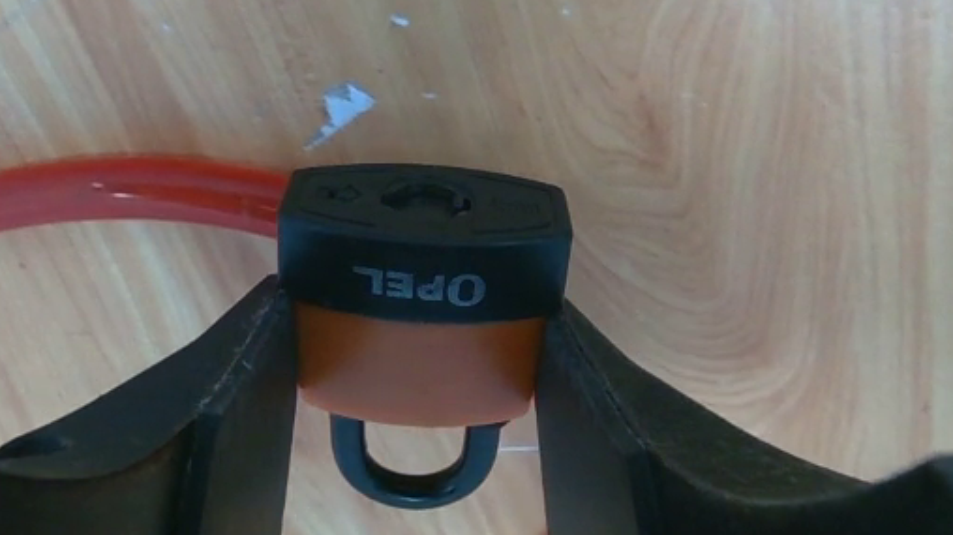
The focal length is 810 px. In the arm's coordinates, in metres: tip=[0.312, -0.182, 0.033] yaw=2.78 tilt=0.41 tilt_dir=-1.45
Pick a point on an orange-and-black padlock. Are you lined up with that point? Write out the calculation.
Orange-and-black padlock: at (424, 248)
Going straight down, the gripper lands at: (421, 302)
Gap right in the picture ≈ 0.004 m
Gap up in the picture ≈ 0.023 m
Picture right, in the arm's axes = (cos(yaw), sin(yaw)) = (cos(2.78), sin(2.78)) = (-0.935, 0.354)
Picture up, in the arm's axes = (-sin(yaw), cos(yaw)) = (-0.354, -0.935)
Move = gap right × picture right + gap up × picture up = 0.004 × (-0.935, 0.354) + 0.023 × (-0.354, -0.935) = (-0.012, -0.020) m
New position = tip + move = (0.312, -0.182) + (-0.012, -0.020) = (0.300, -0.202) m
Length of the move = √((-0.012)² + (-0.020)²) = 0.023 m
Lined up (within 0.02 m)? 0.023 ≥ 0.02, so no
